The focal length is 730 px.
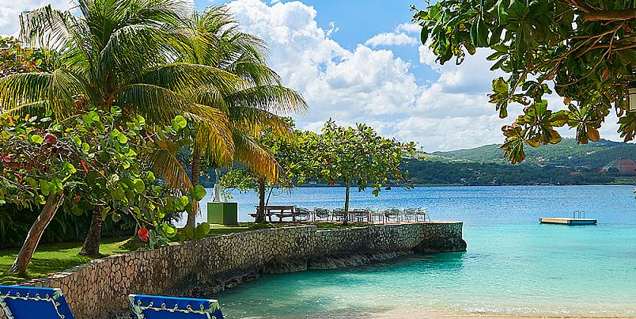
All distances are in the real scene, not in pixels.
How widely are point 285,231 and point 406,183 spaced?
1554 cm

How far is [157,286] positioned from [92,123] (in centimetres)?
1161

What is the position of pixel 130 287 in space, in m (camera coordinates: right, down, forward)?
(-4.12, 2.81, 15.83)

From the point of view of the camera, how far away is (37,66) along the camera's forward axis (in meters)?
14.9

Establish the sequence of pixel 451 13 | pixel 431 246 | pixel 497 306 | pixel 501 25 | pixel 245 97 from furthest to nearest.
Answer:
pixel 431 246
pixel 245 97
pixel 497 306
pixel 451 13
pixel 501 25

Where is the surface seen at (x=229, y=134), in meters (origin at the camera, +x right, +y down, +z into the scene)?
(-2.00, -0.56, 16.32)

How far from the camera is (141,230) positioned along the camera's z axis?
644 cm

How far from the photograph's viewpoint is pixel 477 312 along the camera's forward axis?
17.9m

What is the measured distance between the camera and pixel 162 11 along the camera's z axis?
619 inches

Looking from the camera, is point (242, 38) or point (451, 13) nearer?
point (451, 13)

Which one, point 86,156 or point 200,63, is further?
point 200,63

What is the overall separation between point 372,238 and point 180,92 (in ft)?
60.9

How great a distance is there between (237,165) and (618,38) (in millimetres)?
27366

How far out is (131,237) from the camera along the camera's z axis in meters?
19.2

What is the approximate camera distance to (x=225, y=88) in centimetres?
1736

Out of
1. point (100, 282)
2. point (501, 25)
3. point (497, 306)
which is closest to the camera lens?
point (501, 25)

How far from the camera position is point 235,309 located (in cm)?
1803

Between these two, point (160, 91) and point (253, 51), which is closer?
point (160, 91)

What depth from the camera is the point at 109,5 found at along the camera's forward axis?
15.1 meters

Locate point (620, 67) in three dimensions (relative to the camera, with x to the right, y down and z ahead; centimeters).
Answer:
(210, -63, 510)

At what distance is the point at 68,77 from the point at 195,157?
832 cm

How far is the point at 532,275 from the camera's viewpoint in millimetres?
27371

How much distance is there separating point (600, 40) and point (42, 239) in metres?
15.8
